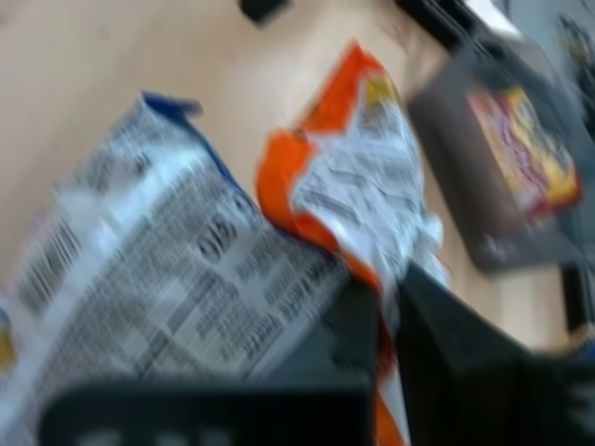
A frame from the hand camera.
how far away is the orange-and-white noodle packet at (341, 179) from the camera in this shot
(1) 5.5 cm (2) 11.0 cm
2

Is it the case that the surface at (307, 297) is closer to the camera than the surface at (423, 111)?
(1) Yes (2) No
1

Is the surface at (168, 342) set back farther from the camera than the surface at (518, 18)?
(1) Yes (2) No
2

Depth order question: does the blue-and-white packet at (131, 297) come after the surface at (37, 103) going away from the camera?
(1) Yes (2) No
2

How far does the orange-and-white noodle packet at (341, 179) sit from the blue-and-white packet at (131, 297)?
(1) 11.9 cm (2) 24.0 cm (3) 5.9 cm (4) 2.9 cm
3

